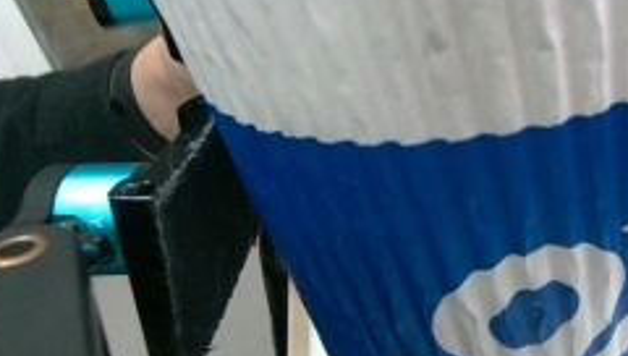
| the point at column 153, row 119 depth value (cm) | 28.1 |
| camera-to-point at column 119, row 126 distance (cm) | 29.8 |
| camera proximity the point at column 171, row 338 vs the point at column 576, row 163 | point at column 576, row 163 |
| the point at column 362, row 291 distance to camera (cm) | 7.7 |
| the point at column 158, row 234 depth (from camera) (cm) | 7.7 |
| the point at column 153, row 119 ↔ the point at column 362, row 291 distance (cm) | 22.3 |
